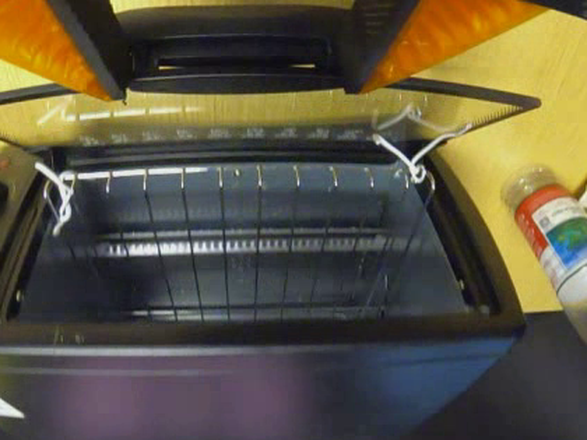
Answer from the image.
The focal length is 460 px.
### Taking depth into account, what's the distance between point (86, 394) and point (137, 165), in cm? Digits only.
17.0

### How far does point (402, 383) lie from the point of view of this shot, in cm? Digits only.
22.2

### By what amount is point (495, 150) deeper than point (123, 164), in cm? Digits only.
6.4

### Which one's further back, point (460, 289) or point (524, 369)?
point (524, 369)

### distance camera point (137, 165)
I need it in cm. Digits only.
29.0

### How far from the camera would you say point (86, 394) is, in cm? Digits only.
20.7

